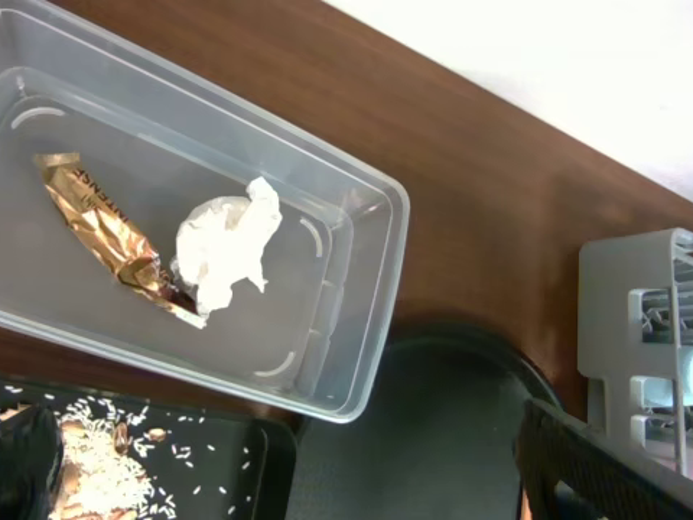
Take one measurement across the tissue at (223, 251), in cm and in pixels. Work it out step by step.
Actual size ≈ 8.7 cm
Opposite edges: (177, 273), (278, 226)
Size in pixels = √((278 - 177)² + (273 - 226)²) = 111 px
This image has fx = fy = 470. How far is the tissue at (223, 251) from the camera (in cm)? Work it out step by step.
Depth = focal length × actual size / size in pixels = 470 × 8.7 / 111 = 36.8 cm
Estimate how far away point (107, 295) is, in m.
0.36
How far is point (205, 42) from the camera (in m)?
0.44
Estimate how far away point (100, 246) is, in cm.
34.6
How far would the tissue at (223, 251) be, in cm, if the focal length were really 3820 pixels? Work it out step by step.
Depth = focal length × actual size / size in pixels = 3820 × 8.7 / 111 = 299.4 cm
